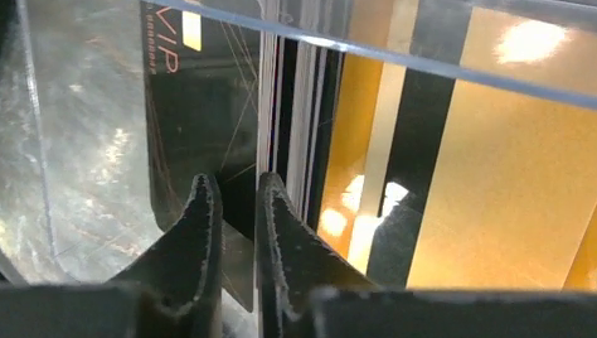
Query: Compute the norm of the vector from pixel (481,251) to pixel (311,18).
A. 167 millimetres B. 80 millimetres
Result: B
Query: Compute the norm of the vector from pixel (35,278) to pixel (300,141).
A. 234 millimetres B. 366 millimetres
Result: A
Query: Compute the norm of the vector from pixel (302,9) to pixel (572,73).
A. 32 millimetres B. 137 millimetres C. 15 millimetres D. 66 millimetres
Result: D
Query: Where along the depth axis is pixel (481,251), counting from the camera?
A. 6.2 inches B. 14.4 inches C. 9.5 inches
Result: A
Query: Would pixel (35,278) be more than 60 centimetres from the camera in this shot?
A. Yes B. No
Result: B
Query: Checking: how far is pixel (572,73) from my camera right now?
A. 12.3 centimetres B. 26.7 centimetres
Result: A
